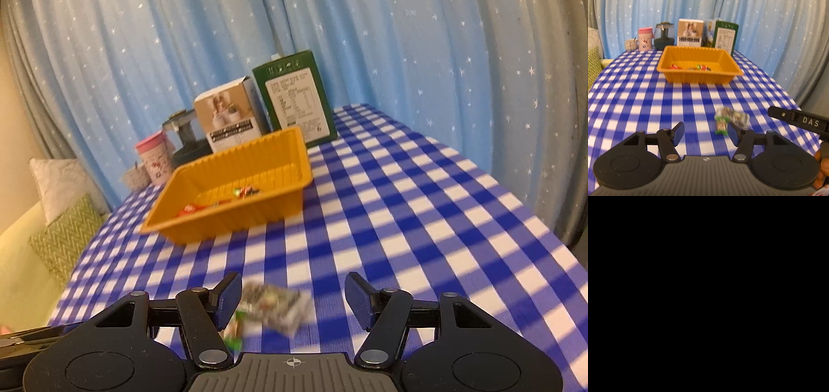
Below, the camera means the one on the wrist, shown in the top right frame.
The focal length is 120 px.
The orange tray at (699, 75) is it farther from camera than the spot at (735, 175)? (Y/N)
Y

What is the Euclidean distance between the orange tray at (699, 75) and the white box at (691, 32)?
333mm

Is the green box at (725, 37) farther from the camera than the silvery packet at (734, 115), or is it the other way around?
The green box

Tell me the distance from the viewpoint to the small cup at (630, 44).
525mm

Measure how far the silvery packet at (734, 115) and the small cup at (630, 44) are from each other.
682mm

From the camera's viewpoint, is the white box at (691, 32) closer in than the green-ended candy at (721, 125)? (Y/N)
N

